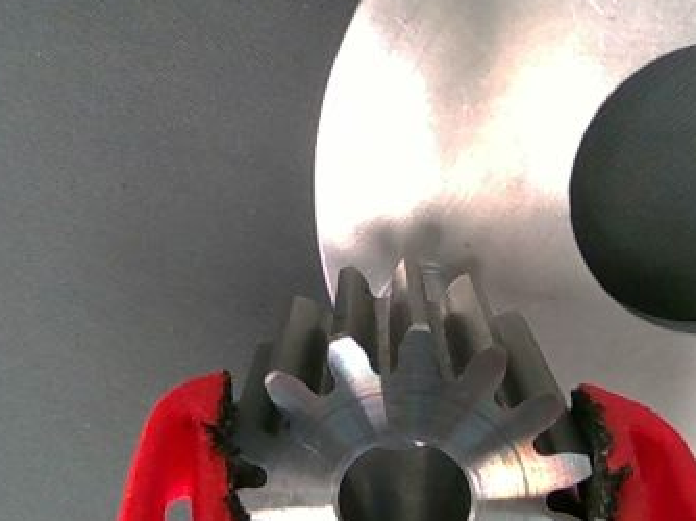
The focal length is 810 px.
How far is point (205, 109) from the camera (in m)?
0.142
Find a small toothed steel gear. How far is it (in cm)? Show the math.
Position in the image: (405, 428)
Edge pixels: (260, 466), (583, 454)
Size in the image = √((583 − 260)² + (466 − 454)²) = 323 px
Real size ≈ 3.5 cm
Depth = focal length × real size / size in the image = 810 × 3.5 / 323 = 8.8 cm
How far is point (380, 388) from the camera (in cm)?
8.7
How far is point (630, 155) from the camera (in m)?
0.138
